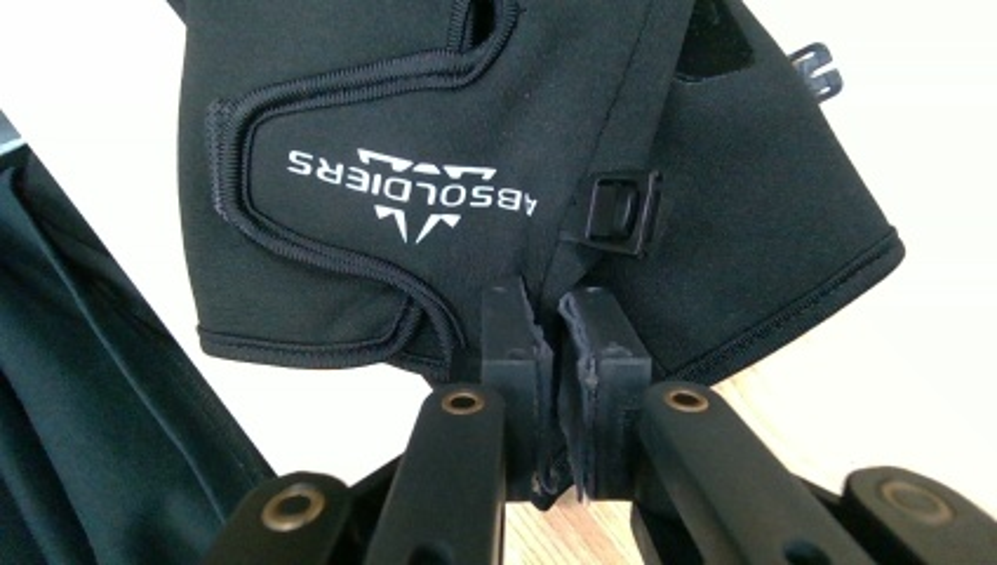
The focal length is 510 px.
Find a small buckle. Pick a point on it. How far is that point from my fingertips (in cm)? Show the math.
Where the fingertips would meet: at (537, 321), depth ≈ 11.2 cm
Small buckle: at (624, 191), depth ≈ 7.9 cm
Ahead = object depth - fingertip depth = 7.9 - 11.2 = -3.3 cm
Right of the fingertips ≈ 1.1 cm
Down from the fingertips ≈ -2.2 cm
Distance = sqrt(ahead^2 + right^2 + down^2) = sqrt((-3.3)^2 + 1.1^2 + (-2.2)^2) = 4.1 cm
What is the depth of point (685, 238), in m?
0.086
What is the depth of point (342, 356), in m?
0.092
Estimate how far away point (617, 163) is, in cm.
8.1
